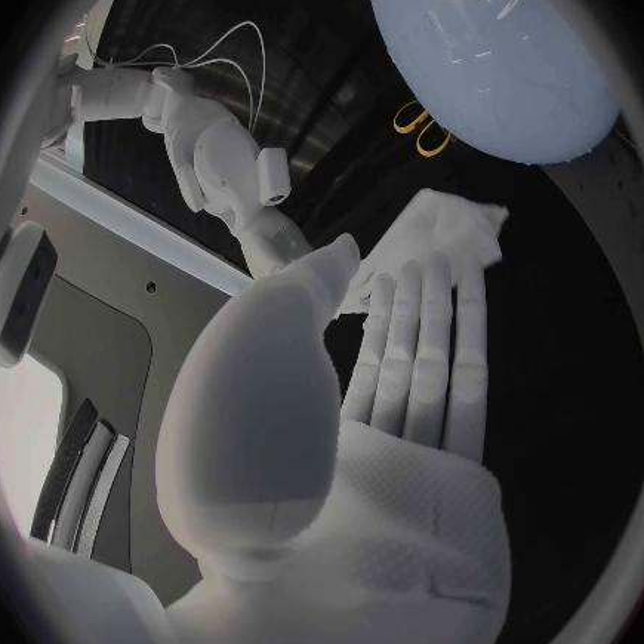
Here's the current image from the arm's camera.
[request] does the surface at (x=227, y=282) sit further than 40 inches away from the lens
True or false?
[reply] True.
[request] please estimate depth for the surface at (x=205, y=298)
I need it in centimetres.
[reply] Estimated at 134.3 centimetres.
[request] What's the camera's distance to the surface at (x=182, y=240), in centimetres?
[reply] It's about 131.7 centimetres away.
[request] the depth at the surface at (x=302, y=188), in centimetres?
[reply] It's roughly 117.4 centimetres from the lens.
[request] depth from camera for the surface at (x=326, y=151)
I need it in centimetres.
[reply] I'd estimate 102.2 centimetres.
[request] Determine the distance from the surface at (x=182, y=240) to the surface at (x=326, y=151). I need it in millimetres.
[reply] Somewhere around 1190 millimetres.
